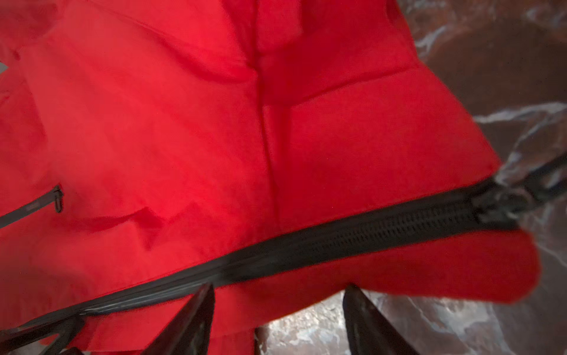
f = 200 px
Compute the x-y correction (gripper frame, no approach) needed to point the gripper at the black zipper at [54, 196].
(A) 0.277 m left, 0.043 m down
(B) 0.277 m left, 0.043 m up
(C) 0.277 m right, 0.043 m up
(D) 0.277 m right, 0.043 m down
A
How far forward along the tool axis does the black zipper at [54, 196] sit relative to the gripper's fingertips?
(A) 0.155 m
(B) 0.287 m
A
